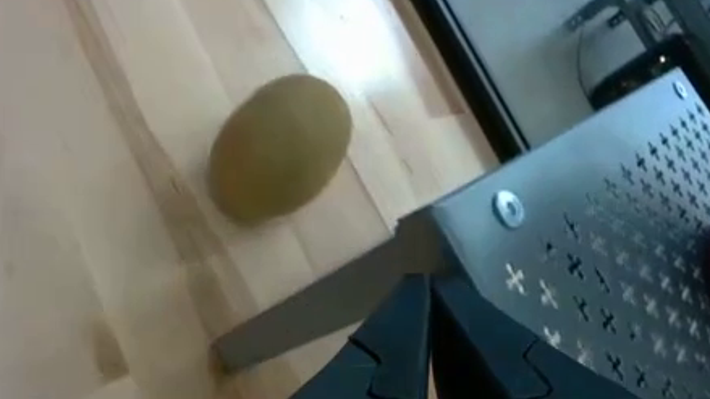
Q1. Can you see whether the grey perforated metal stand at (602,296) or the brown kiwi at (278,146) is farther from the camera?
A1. brown kiwi

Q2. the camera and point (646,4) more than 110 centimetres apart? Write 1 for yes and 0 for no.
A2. 1

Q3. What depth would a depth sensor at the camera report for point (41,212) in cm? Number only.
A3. 19.7

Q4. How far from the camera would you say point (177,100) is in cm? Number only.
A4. 24.9

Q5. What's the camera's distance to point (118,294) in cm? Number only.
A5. 19.9

